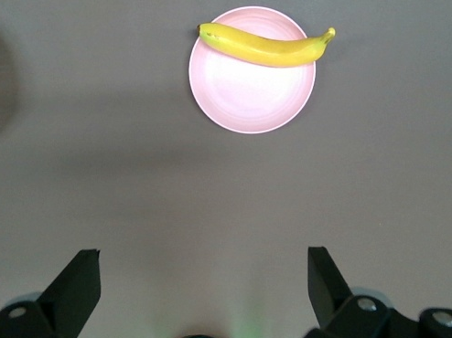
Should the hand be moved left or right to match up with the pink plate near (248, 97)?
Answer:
right
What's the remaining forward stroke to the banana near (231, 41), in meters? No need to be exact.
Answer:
about 0.37 meters
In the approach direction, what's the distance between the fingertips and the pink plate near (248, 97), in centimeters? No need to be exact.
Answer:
about 42 centimeters
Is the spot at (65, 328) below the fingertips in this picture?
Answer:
yes
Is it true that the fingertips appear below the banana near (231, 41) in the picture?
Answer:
yes
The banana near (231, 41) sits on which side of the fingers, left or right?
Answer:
right
